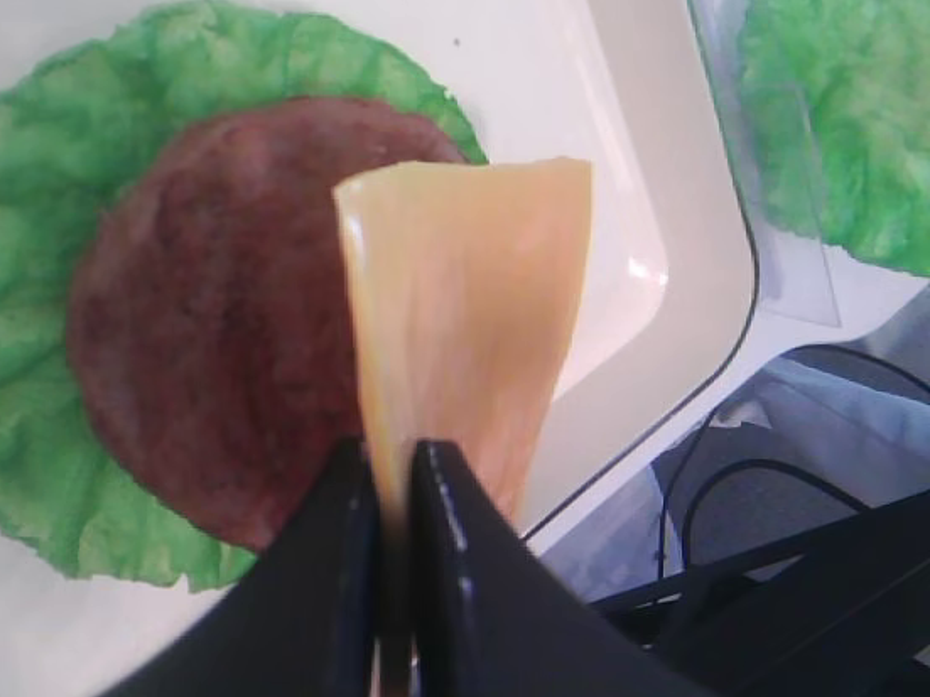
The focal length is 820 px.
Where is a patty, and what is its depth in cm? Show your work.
Position in the image: (211, 355)
Edges: (162, 500), (314, 97)
Span in the image = sqrt((314 - 162)**2 + (500 - 97)**2) = 431 px
Actual span ~ 7.6 cm
Distance = focal length * actual span / span in the image = 820 * 7.6 / 431 = 14.5 cm
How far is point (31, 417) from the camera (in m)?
0.15
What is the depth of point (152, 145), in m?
0.15
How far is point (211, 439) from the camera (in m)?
0.15
